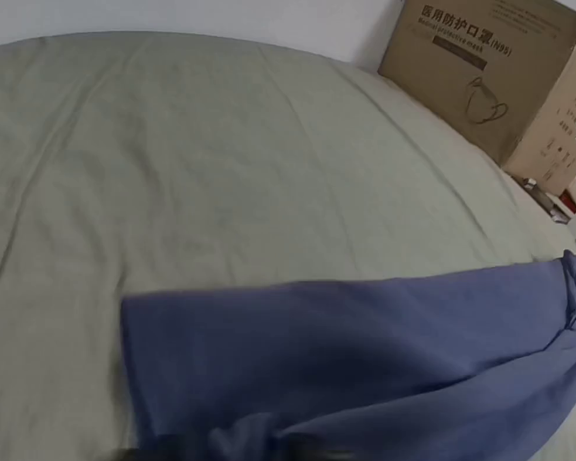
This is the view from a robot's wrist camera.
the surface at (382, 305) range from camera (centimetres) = 21.2
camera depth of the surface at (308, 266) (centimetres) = 23.2
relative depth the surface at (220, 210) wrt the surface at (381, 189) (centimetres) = -11.7
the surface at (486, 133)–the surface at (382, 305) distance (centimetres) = 81.8
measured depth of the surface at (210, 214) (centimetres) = 24.2
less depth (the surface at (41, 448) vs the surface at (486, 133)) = surface at (41, 448)
